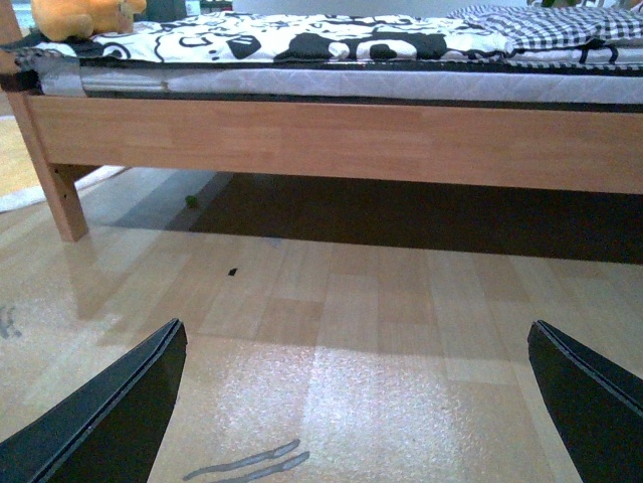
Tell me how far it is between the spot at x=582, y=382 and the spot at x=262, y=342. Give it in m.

0.771

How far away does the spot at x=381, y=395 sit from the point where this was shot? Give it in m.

0.711

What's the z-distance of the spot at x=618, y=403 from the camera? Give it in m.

0.074

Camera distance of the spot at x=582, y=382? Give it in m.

0.082

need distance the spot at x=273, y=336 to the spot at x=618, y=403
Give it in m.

0.796

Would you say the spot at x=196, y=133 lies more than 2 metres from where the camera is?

No.

